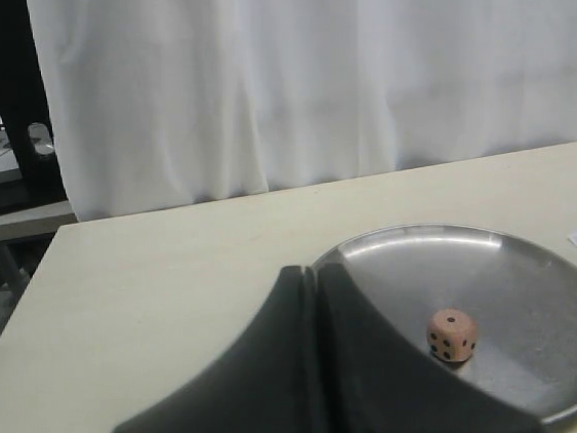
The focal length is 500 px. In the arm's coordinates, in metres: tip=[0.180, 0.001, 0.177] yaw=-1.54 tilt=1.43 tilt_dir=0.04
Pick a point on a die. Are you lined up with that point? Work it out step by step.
Die: at (452, 337)
Going straight down, the gripper lands: below the picture
Error right in the picture ≈ 0.091 m
Error up in the picture ≈ 0.178 m
Picture right, in the arm's axes = (cos(yaw), sin(yaw)) = (cos(-1.54), sin(-1.54)) = (0.031, -1.000)
Picture up, in the arm's axes = (-sin(yaw), cos(yaw)) = (1.000, 0.031)
Move = error right × picture right + error up × picture up = 0.091 × (0.031, -1.000) + 0.178 × (1.000, 0.031) = (0.181, -0.085) m
New position = tip + move = (0.180, 0.001) + (0.181, -0.085) = (0.361, -0.084) m
Length of the move = √(0.181² + (-0.085)²) = 0.200 m
Lined up (within 0.02 m)? 0.200 ≥ 0.02, so no
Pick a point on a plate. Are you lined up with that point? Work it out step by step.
Plate: at (539, 306)
Going straight down, the gripper lands: below the picture
Error right in the picture ≈ 0.177 m
Error up in the picture ≈ 0.235 m
Picture right, in the arm's axes = (cos(yaw), sin(yaw)) = (cos(-1.54), sin(-1.54)) = (0.031, -1.000)
Picture up, in the arm's axes = (-sin(yaw), cos(yaw)) = (1.000, 0.031)
Move = error right × picture right + error up × picture up = 0.177 × (0.031, -1.000) + 0.235 × (1.000, 0.031) = (0.240, -0.170) m
New position = tip + move = (0.180, 0.001) + (0.240, -0.170) = (0.420, -0.169) m
Length of the move = √(0.240² + (-0.170)²) = 0.294 m
Lined up (within 0.02 m)? 0.294 ≥ 0.02, so no
